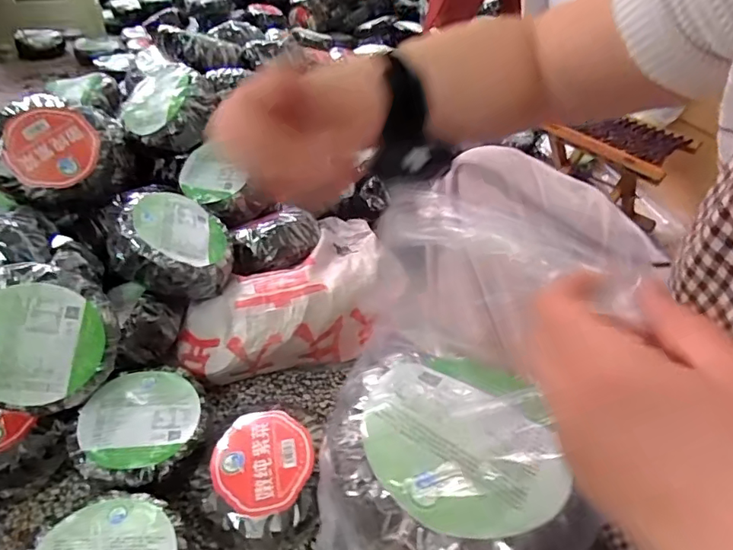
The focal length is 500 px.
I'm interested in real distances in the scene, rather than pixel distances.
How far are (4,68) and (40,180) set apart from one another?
134.2 cm

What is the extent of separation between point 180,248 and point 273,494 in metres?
0.388

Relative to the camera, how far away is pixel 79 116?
2.696ft

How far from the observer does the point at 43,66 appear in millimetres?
1835

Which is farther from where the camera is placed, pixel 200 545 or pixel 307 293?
pixel 307 293

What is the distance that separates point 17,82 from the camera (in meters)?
1.721

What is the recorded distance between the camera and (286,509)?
2.027 ft

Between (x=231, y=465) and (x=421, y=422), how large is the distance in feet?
1.207

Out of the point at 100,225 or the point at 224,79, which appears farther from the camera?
the point at 224,79

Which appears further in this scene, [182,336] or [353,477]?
[182,336]

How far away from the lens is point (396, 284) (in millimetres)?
915

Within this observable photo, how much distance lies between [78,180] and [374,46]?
1.538 metres

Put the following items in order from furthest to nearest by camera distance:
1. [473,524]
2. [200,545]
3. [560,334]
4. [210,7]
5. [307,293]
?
[210,7], [307,293], [200,545], [473,524], [560,334]

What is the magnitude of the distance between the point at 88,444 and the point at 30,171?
0.443 m

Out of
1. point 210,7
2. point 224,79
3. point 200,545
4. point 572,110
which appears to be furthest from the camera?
point 210,7

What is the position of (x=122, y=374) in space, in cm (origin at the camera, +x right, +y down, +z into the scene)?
(-35.2, 14.4, 72.8)

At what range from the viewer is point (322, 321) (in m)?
0.836

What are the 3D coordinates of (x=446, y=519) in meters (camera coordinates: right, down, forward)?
(0.051, 0.157, 0.324)

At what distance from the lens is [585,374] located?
0.183m

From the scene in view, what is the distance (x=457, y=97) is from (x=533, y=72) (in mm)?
66

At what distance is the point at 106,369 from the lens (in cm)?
67.3

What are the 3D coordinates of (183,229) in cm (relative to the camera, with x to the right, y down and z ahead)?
(-29.6, -7.3, 81.3)

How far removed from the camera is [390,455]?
13.80 inches
